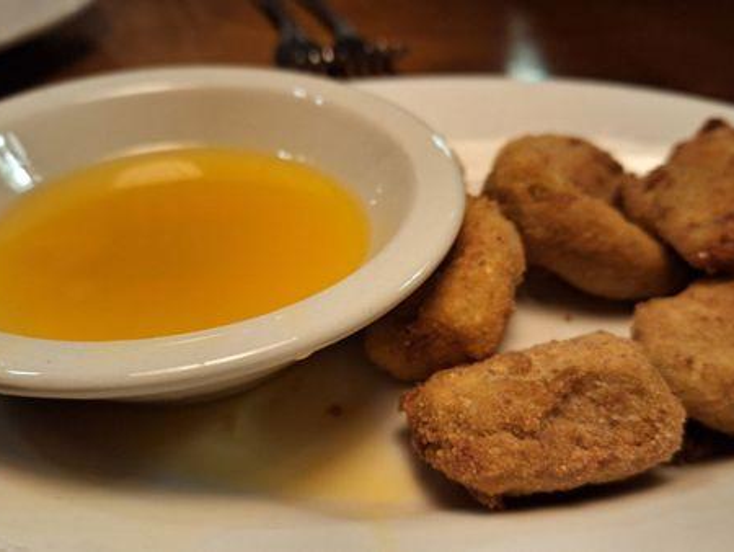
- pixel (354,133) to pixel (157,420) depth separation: 4.0 centimeters
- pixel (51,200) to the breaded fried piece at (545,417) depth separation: 5.7 centimeters
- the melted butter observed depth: 26.1 centimeters
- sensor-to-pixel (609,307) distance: 26.7 centimeters
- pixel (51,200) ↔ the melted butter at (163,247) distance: 3.1 centimeters
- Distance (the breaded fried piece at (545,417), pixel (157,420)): 7.0 centimeters
